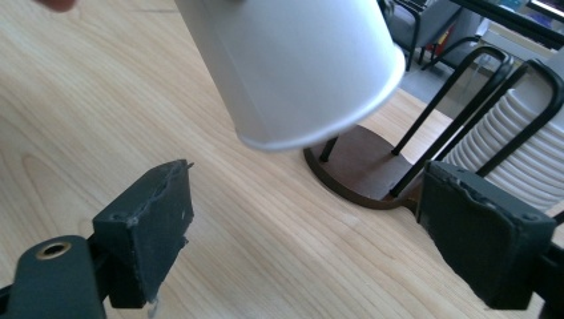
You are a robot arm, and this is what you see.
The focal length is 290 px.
### The spot at (387, 64) — depth?
About 0.109 m from the camera.

### Say whether the spot at (218, 192) is located less than 0.1 m from the camera that shot this.
no

### Distance of the spot at (286, 130) from camera < 0.078 m?
no

### How far are the spot at (218, 192) and the spot at (424, 47) from each other?
3.795 m

### Am I right that the spot at (424, 47) is closer to the camera than the spot at (411, 118), or not?
no

### Which one is less deep in the scene, the spot at (459, 190) or the spot at (115, 177)?
The nearer one is the spot at (459, 190).

